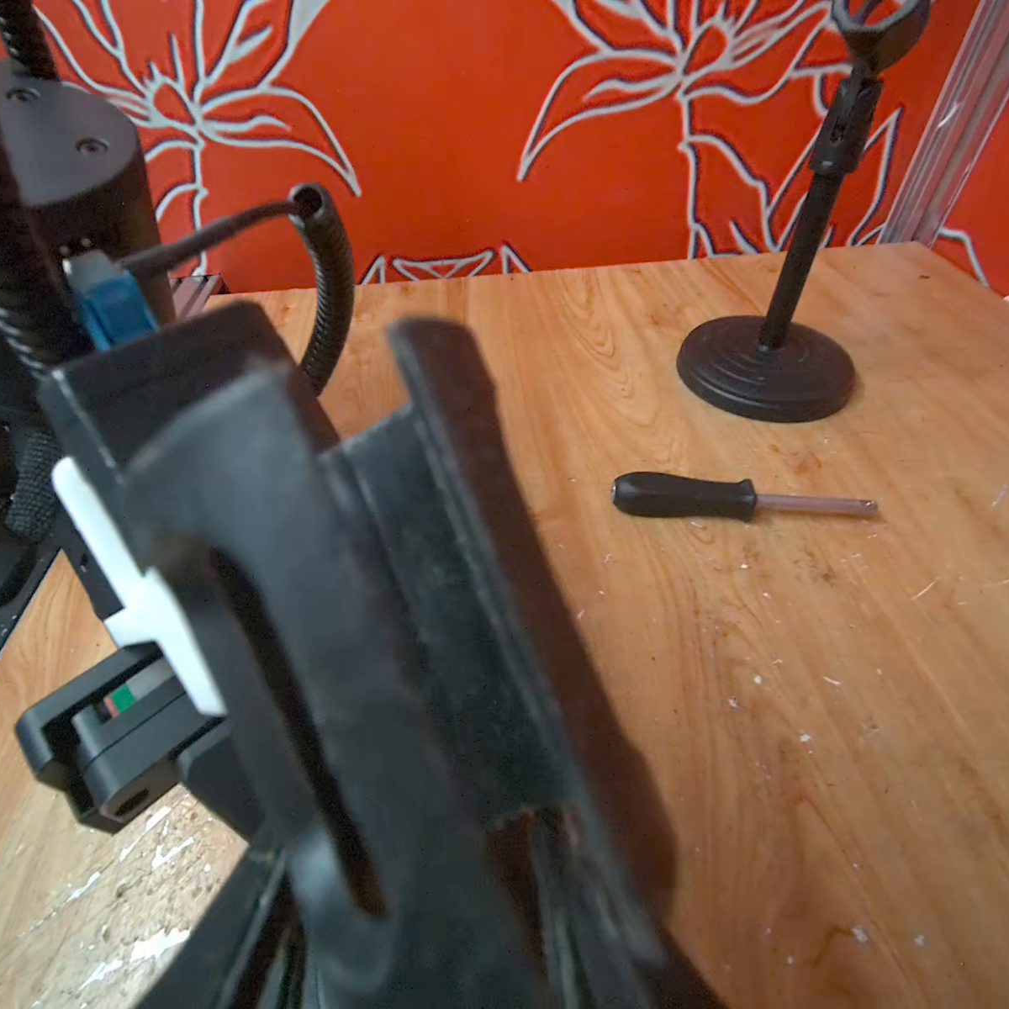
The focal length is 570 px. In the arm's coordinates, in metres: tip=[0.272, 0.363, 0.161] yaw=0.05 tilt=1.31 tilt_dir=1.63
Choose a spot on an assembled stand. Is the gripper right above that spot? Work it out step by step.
Assembled stand: pixel (776, 351)
Where the gripper would land: (443, 999)
Error right in the picture ~ 0.244 m
Error up in the picture ~ 0.332 m
Picture right, in the arm's axes = (cos(yaw), sin(yaw)) = (cos(0.05), sin(0.05)) = (0.999, 0.050)
Picture up, in the arm's axes = (-sin(yaw), cos(yaw)) = (-0.050, 0.999)
Move = error right * picture right + error up * picture up = 0.244 * (0.999, 0.050) + 0.332 * (-0.050, 0.999) = (0.227, 0.344) m
Goal = tip + move = (0.272, 0.363) + (0.227, 0.344) = (0.499, 0.707) m
Distance to move = sqrt(0.227**2 + 0.344**2) = 0.412 m
Lined up (within 0.02 m)? 0.412 >= 0.02, so no
